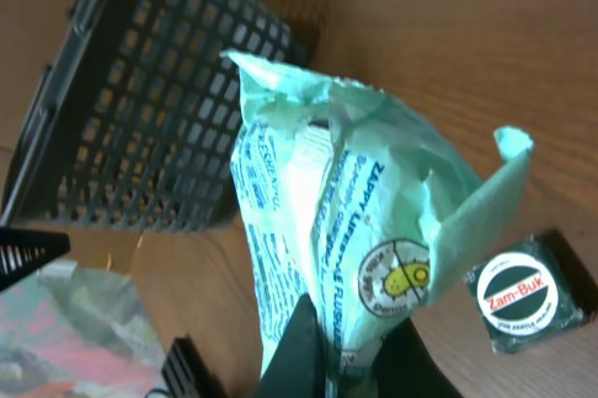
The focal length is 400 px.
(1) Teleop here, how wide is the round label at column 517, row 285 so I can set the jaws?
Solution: 2.1 inches
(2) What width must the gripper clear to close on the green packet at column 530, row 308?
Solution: 2.4 inches
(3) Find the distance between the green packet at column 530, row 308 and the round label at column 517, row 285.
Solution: 0.7 inches
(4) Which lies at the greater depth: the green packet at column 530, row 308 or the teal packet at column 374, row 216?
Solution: The green packet
